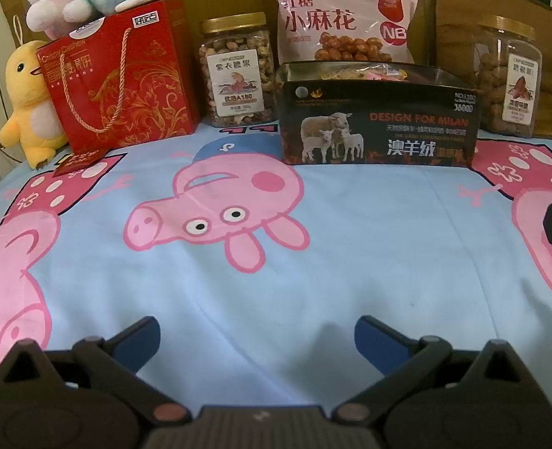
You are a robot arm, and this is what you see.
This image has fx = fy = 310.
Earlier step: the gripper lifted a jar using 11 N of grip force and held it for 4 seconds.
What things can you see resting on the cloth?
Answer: Plush toys, a red gift bag, two jars, a snack bag and a black box
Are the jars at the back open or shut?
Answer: Shut, with lids on
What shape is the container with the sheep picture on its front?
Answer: It is a rectangular box.
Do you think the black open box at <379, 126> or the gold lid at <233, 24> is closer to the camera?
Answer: black open box
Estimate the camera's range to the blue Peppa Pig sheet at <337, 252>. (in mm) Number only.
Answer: 206
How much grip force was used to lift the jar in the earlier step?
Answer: 11 N
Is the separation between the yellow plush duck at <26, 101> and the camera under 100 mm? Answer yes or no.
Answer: no
